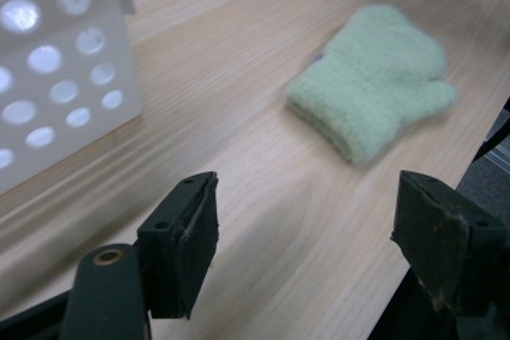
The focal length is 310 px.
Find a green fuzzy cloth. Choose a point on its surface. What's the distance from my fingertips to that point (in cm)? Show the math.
Where the fingertips would meet: at (309, 190), depth: about 11.4 cm
Green fuzzy cloth: at (374, 88), depth: about 16.9 cm
Forward = object depth - fingertip depth = 16.9 - 11.4 = 5.5 cm
Right of the fingertips: about 4.1 cm
Down from the fingertips: about -5.2 cm
Distance = sqrt(forward^2 + right^2 + down^2) = sqrt(5.5^2 + 4.1^2 + (-5.2)^2) = 8.6 cm
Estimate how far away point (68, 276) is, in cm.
11.4
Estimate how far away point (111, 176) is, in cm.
13.6
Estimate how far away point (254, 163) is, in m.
0.15
